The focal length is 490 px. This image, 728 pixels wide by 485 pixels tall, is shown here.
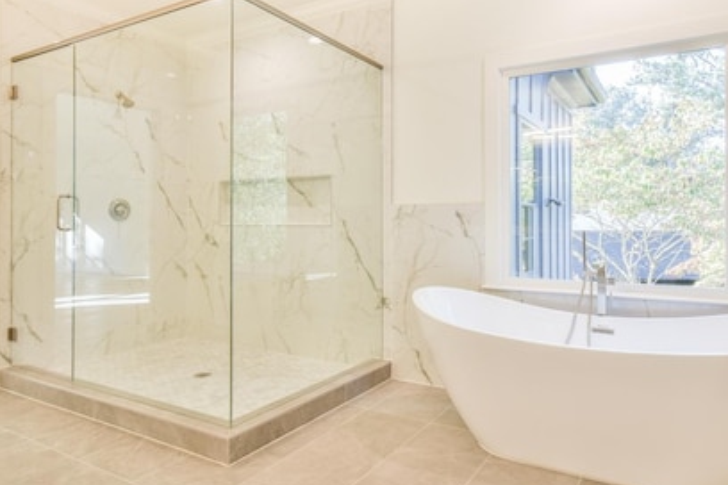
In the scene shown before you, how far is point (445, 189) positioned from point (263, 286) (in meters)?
1.23

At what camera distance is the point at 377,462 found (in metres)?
2.02

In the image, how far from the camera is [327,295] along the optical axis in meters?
3.15

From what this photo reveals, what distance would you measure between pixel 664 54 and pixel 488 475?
7.01 feet

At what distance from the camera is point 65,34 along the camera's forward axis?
324 cm

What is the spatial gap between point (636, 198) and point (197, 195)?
9.08 feet

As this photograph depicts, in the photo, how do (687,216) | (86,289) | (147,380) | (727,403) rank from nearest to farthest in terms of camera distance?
1. (727,403)
2. (687,216)
3. (147,380)
4. (86,289)

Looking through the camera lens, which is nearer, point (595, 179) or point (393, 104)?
point (595, 179)

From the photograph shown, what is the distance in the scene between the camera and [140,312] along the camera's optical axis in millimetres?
3618

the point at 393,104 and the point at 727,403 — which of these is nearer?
the point at 727,403

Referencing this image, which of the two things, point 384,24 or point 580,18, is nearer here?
point 580,18

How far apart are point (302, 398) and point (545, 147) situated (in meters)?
1.89

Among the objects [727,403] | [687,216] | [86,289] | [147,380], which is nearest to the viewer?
[727,403]

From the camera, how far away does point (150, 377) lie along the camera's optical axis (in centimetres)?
288

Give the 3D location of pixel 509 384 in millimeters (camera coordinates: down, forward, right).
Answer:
(535, 1850, 557)

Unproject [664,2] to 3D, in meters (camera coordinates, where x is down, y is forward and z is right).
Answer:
(-1.16, 2.22, 1.45)

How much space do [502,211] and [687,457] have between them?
4.71 feet

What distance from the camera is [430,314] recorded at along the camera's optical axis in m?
2.06

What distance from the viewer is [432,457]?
2058 millimetres

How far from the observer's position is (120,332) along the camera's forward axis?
11.4ft

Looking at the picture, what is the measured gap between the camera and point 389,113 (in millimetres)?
3028

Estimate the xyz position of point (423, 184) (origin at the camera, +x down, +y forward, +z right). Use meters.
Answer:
(-0.36, 2.93, 0.37)

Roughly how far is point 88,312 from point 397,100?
96.5 inches
